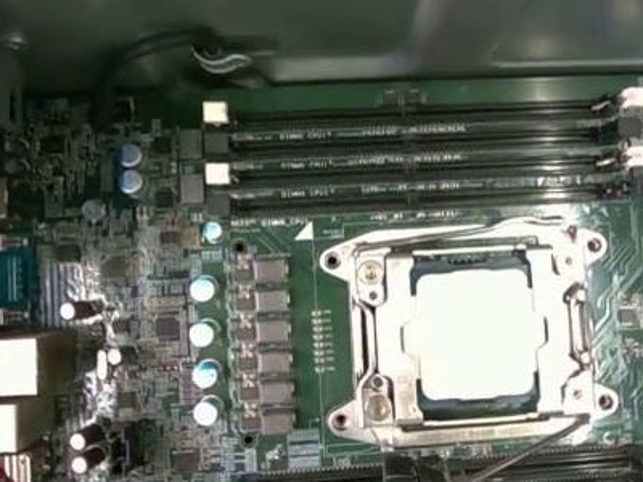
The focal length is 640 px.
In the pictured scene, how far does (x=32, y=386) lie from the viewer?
0.640 feet

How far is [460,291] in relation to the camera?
0.214 m

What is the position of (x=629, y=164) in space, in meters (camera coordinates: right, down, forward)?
(0.106, -0.026, 0.210)

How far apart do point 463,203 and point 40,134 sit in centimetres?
15.0

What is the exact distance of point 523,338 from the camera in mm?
214

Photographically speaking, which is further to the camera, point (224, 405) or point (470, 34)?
point (224, 405)

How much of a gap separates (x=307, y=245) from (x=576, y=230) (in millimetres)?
95

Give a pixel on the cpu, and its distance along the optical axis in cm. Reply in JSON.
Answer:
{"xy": [470, 331], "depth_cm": 21.4}

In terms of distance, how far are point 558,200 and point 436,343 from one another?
0.223 feet

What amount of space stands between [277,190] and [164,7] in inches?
2.94

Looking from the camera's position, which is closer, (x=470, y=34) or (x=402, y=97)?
(x=470, y=34)

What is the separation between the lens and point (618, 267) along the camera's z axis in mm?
222

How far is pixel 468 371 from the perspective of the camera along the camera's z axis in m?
0.213

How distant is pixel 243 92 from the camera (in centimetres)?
22.7

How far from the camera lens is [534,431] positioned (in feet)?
0.717

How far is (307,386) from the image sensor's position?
0.727 feet

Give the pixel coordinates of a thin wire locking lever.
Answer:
[513, 460]

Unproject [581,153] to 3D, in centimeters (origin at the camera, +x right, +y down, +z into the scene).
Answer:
(9.4, -3.2, 22.2)
